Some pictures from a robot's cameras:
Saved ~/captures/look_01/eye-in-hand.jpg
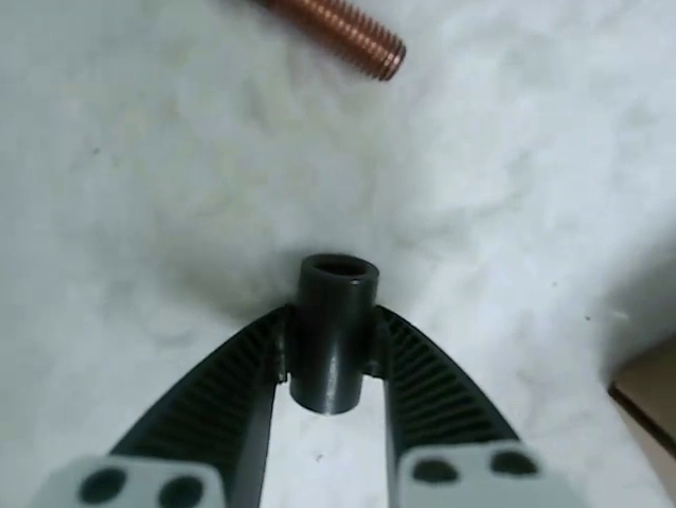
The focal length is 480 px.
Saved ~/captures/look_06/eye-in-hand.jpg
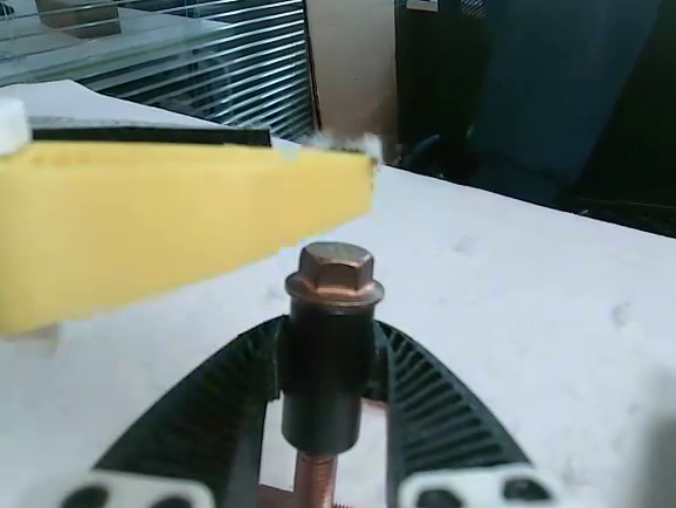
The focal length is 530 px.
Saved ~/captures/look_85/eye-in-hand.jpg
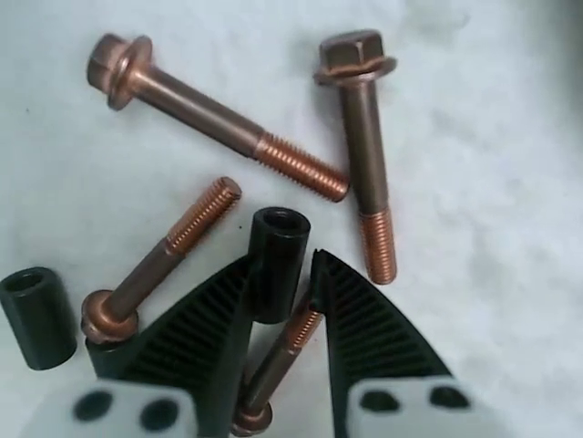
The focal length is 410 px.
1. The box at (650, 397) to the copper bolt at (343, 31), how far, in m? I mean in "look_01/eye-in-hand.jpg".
0.121 m
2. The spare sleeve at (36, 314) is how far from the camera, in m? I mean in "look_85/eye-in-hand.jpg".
0.151 m
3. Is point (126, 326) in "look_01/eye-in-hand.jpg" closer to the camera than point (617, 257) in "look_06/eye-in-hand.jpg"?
yes
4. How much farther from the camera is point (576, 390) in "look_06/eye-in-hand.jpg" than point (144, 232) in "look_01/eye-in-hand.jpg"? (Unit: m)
0.162 m
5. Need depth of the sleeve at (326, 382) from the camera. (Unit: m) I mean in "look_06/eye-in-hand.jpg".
0.123 m
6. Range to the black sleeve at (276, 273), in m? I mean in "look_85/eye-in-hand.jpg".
0.123 m
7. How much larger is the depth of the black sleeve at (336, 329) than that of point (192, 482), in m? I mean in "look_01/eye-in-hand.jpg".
0.038 m
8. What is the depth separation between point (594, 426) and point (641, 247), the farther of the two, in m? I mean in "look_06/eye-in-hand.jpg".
0.126 m
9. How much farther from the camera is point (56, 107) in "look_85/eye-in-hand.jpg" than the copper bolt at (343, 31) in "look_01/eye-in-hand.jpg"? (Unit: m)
0.033 m
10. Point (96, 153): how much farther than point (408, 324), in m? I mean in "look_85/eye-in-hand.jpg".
0.033 m
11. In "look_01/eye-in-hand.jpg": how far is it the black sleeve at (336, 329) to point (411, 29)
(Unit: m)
0.070 m
